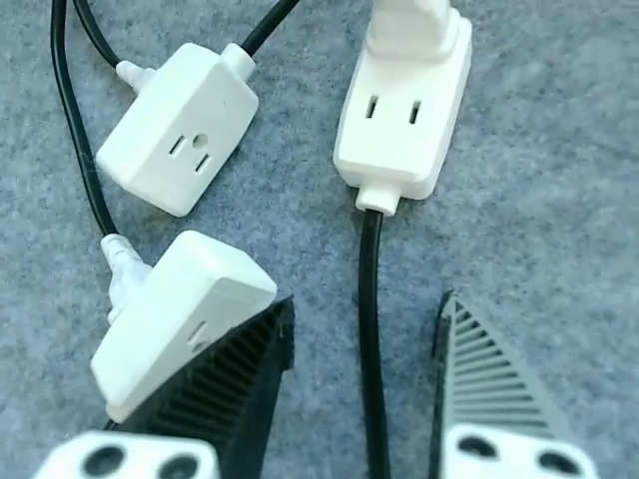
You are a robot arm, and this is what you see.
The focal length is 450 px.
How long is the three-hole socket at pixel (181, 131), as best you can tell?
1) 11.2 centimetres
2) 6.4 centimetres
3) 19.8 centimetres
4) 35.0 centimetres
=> 2)
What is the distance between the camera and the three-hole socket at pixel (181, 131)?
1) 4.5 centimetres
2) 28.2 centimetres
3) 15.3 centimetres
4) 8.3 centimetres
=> 3)
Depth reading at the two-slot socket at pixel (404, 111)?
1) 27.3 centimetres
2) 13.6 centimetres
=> 2)
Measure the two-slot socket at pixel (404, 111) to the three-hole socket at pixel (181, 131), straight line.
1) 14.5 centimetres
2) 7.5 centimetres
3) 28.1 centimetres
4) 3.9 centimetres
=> 2)
